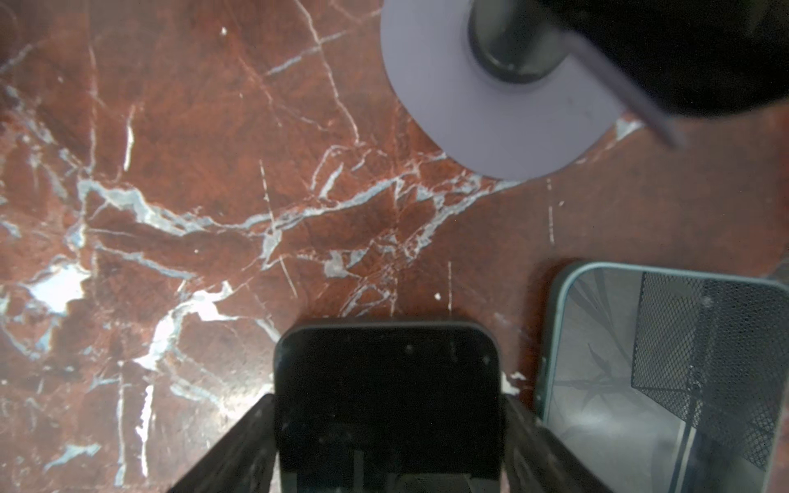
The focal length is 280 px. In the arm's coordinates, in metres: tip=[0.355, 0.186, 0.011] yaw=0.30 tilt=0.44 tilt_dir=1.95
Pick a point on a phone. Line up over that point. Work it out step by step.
Phone: at (387, 391)
Where the gripper would land: (387, 406)
Gap right in the picture ~ 0.001 m
Gap up in the picture ~ 0.009 m
Picture right, in the arm's axes = (cos(yaw), sin(yaw)) = (cos(0.30), sin(0.30)) = (0.955, 0.296)
Picture up, in the arm's axes = (-sin(yaw), cos(yaw)) = (-0.296, 0.955)
Move = gap right * picture right + gap up * picture up = 0.001 * (0.955, 0.296) + 0.009 * (-0.296, 0.955) = (-0.002, 0.009) m
New position = tip + move = (0.355, 0.186) + (-0.002, 0.009) = (0.353, 0.195) m
Distance to move = sqrt((-0.002)**2 + 0.009**2) = 0.009 m
Lined up to begin with (within 0.02 m)? 0.009 < 0.02, so yes
